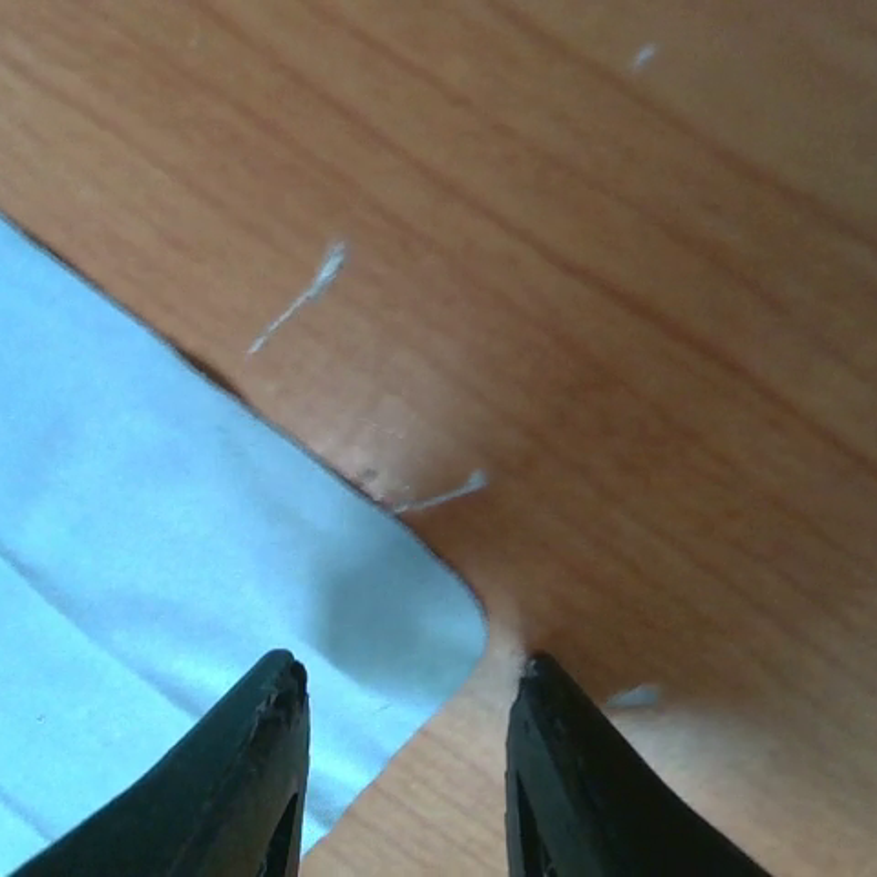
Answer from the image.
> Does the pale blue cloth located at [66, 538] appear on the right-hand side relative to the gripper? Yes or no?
No
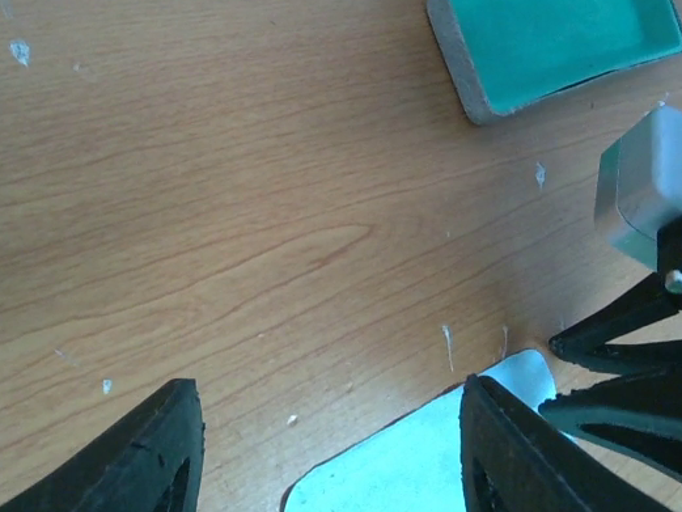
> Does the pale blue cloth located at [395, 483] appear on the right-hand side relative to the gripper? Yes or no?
Yes
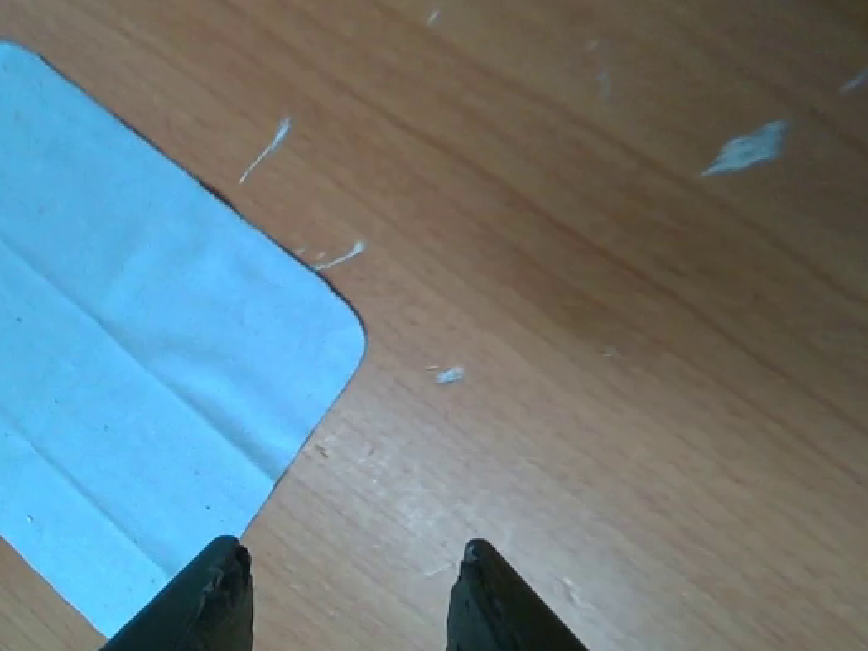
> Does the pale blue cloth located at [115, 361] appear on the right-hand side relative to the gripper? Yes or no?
No
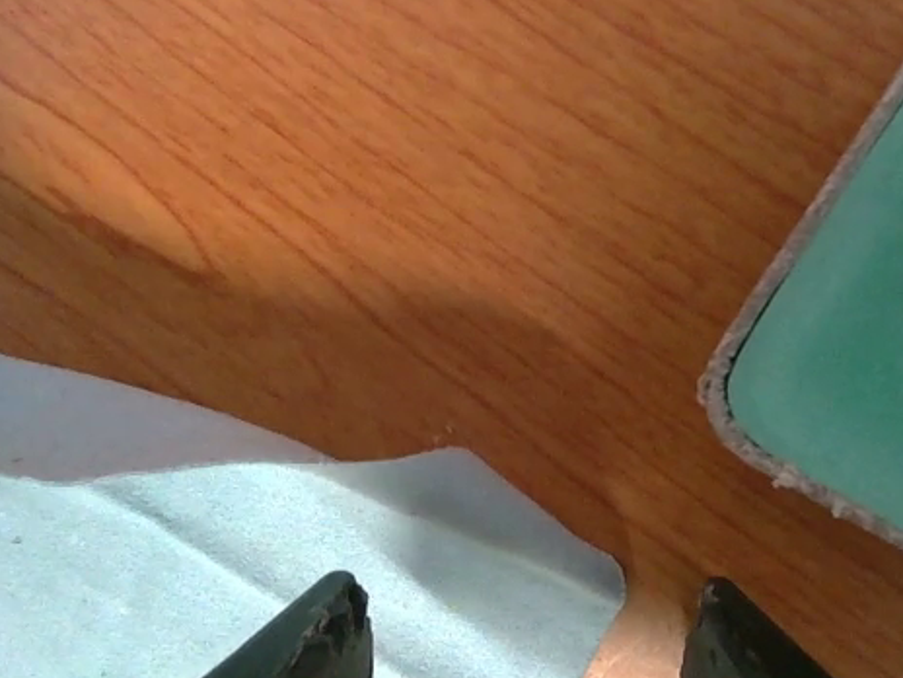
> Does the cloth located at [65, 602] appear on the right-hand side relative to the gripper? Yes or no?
No
